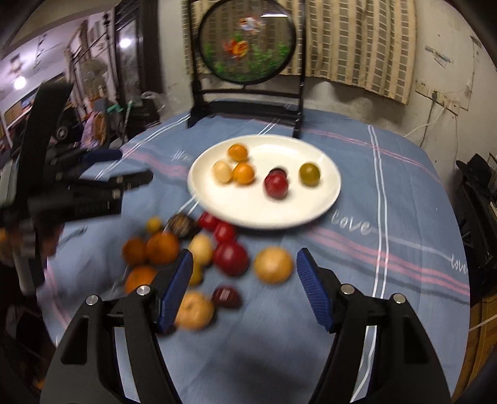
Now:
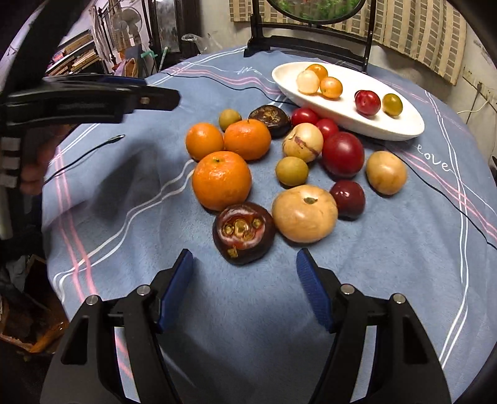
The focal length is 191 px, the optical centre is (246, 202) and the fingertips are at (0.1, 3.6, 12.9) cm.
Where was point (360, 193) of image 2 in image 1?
[234, 294]
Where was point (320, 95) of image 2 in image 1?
[235, 182]
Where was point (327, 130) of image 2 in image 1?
[221, 237]
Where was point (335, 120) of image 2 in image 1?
[232, 223]
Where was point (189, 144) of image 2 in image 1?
[124, 255]
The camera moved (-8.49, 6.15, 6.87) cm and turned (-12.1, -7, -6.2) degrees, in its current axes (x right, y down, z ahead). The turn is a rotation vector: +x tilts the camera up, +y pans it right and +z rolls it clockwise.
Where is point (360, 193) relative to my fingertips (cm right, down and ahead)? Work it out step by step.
In image 1: (234, 294)
Lens distortion: too large to triangulate
Estimated depth ≈ 12.7 cm
Right of the camera ≈ 8.7 cm
Down from the camera ≈ -0.7 cm
From the fingertips = (right, down, depth) - fingertips = (8.7, -0.7, 12.7) - (0.1, 3.6, 12.9) = (8.6, -4.3, -0.2) cm
Would closing now pinch that exact spot? no
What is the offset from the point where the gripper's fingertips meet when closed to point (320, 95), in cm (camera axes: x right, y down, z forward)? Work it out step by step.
In image 1: (235, 182)
Lens distortion: too large to triangulate
Estimated depth ≈ 24.3 cm
Right of the camera ≈ 11.4 cm
Down from the camera ≈ -16.4 cm
From the fingertips = (right, down, depth) - fingertips = (11.4, -16.4, 24.3) - (0.1, 3.6, 12.9) = (11.3, -20.0, 11.4) cm
Would closing now pinch that exact spot? no
